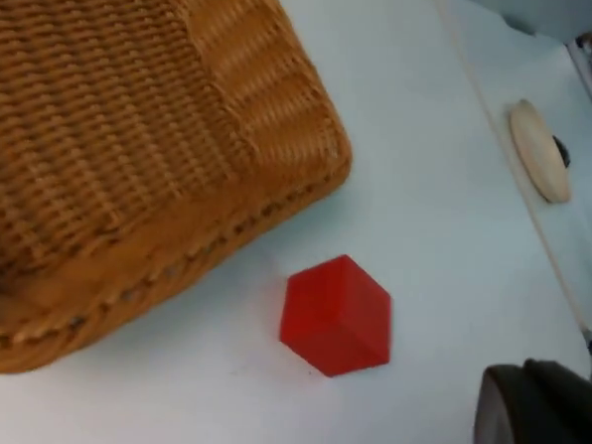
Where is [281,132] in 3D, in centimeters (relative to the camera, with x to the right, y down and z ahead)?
(-0.9, -5.8, 39.6)

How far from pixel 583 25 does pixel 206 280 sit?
1.21 m

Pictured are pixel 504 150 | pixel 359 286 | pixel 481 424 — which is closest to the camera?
pixel 481 424

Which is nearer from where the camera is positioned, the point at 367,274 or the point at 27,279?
the point at 27,279

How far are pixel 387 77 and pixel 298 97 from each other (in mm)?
292

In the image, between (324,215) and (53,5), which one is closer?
(53,5)

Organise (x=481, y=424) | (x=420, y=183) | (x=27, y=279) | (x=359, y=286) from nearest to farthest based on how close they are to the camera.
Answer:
(x=481, y=424) < (x=27, y=279) < (x=359, y=286) < (x=420, y=183)

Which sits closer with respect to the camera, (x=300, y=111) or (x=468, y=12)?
(x=300, y=111)

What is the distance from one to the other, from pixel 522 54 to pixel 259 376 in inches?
38.46

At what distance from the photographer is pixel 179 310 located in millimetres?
325

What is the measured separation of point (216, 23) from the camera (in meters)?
0.40

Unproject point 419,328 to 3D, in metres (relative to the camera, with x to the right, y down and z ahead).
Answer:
(0.101, 0.087, 0.497)

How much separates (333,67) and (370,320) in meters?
0.30

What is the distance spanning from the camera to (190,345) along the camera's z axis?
32.1 cm

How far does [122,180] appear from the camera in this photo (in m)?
0.32

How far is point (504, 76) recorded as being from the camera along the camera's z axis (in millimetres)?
975

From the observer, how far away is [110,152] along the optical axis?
32.4 centimetres

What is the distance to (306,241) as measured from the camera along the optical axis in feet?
1.42

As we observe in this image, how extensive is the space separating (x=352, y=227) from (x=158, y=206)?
193 mm

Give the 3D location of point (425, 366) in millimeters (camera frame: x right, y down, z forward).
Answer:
(102, 114, 481)

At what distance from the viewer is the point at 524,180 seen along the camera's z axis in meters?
0.86

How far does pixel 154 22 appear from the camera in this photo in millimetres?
389

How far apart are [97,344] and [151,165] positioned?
0.350ft
